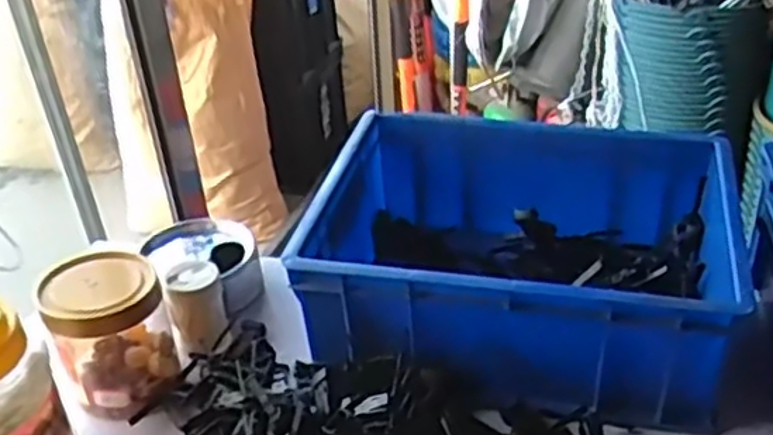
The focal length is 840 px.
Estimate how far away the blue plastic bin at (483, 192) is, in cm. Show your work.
Endpoints: (280, 256), (753, 296)
True span: about 41.1 cm
Span in pixels = sqrt((753 - 280)^2 + (296 - 256)^2) = 475 px
Depth = focal length * true span / span in pixels = 840 * 41.1 / 475 = 72.7 cm
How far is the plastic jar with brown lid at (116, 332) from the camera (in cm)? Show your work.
Endpoints: (76, 255), (147, 405)
True span: about 12.9 cm
Span in pixels = sqrt((147 - 76)^2 + (405 - 255)^2) = 166 px
Depth = focal length * true span / span in pixels = 840 * 12.9 / 166 = 65.3 cm
